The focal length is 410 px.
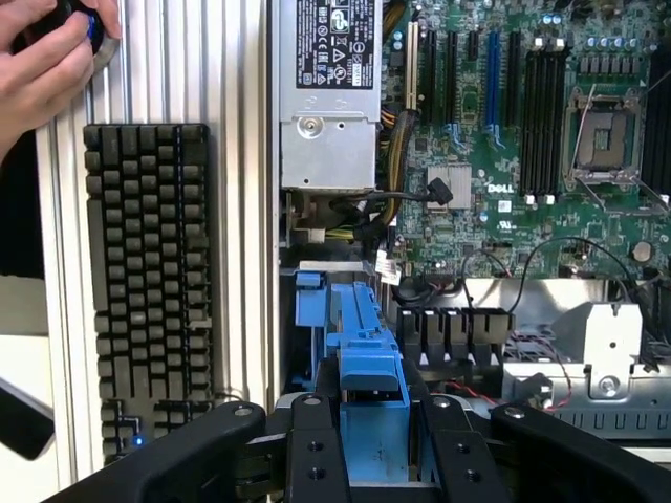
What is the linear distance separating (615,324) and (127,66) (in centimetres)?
53.7

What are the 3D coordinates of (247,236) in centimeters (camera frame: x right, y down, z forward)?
(-9.4, -2.1, 44.5)

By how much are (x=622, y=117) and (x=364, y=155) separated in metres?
0.31

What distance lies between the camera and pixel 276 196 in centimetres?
27.3

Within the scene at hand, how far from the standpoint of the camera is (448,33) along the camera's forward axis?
1.326 ft

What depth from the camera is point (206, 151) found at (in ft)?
1.37

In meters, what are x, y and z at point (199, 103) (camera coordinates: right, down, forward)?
(-0.143, -0.162, 0.434)

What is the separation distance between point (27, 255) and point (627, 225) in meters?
0.72

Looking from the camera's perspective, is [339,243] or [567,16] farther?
[567,16]

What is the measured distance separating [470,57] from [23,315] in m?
0.67

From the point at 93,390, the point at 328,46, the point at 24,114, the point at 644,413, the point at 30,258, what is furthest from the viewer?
the point at 30,258

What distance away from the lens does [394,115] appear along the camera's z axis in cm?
38.0

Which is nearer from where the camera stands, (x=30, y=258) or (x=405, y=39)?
(x=405, y=39)

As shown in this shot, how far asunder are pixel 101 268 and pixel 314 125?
0.29 m

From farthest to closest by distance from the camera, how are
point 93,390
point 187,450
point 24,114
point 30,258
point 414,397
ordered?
point 30,258 > point 93,390 > point 24,114 > point 414,397 > point 187,450

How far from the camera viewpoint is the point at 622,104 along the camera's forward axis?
0.41m

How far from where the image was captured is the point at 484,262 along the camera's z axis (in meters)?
0.43

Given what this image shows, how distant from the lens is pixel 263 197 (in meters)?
0.44

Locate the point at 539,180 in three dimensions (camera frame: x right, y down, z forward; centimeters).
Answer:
(21.0, -7.7, 42.2)

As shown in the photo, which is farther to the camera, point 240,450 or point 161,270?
point 161,270

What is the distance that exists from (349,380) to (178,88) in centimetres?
41.5

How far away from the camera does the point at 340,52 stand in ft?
0.88

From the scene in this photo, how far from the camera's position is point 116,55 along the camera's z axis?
0.43m
